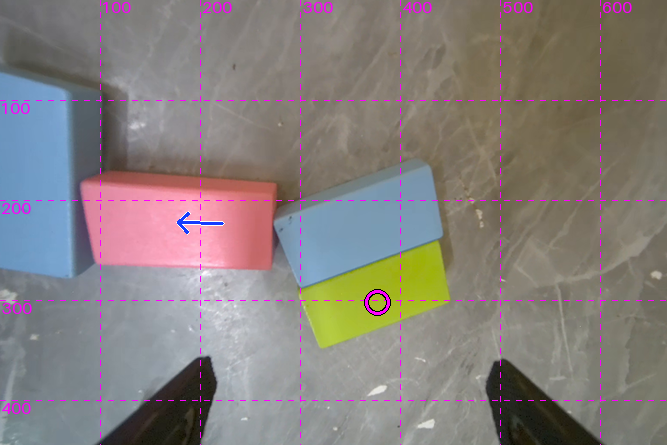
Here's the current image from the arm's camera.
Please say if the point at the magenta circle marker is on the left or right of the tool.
My answer: right.

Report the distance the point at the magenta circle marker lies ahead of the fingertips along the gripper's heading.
Something like 30 mm.

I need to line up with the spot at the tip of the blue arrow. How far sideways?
59 mm left, roughly.

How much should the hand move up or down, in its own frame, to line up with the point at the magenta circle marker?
Estimate: 2 mm up.

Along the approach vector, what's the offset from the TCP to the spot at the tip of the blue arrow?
Roughly 26 mm.

